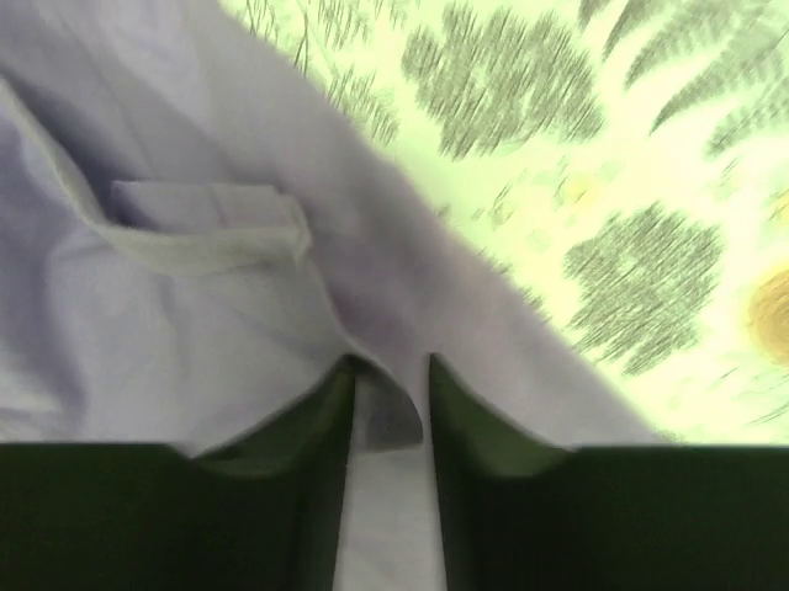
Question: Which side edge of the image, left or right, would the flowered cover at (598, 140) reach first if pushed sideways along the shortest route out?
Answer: Right.

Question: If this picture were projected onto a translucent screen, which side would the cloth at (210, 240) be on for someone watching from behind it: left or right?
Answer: Right.

